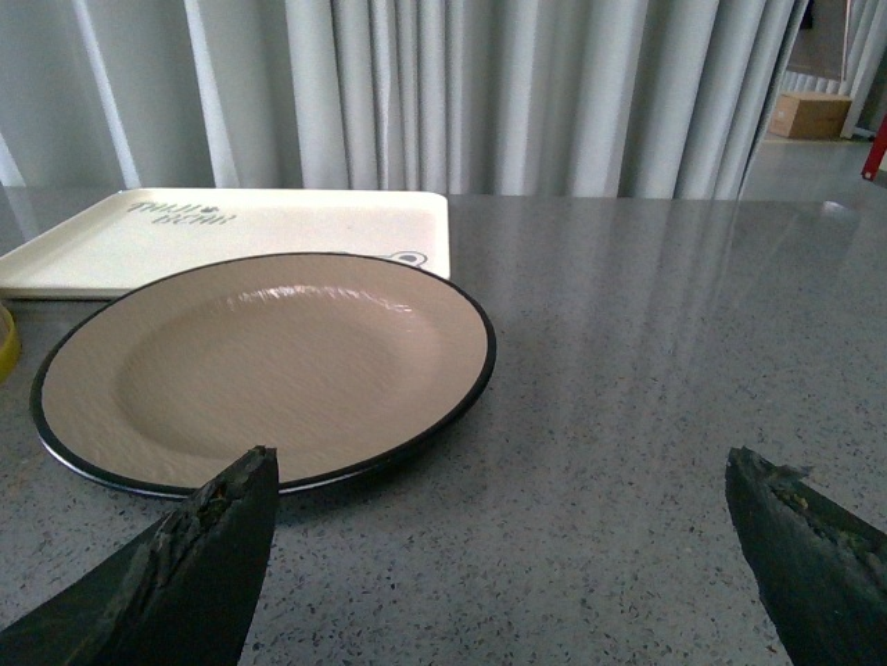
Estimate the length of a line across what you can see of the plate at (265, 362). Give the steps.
Real size ≈ 21.2 cm
Edge pixels: (35, 383), (494, 365)
Apparent size = √((494 - 35)² + (383 - 365)²) = 459 px
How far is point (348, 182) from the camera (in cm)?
70.8
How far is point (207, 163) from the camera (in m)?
0.72
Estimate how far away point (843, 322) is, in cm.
42.3
